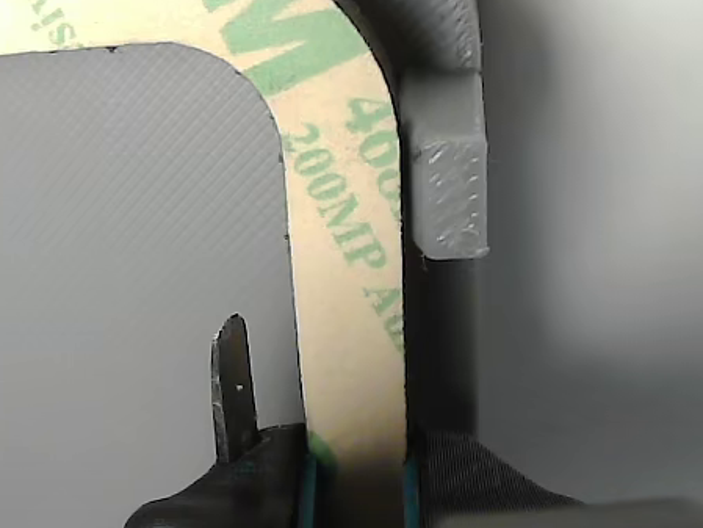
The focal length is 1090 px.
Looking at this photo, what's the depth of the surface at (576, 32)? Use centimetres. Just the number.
16.3

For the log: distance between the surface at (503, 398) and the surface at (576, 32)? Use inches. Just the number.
2.7

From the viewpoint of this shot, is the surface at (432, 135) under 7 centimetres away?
no

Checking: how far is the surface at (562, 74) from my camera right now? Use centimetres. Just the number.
16.6

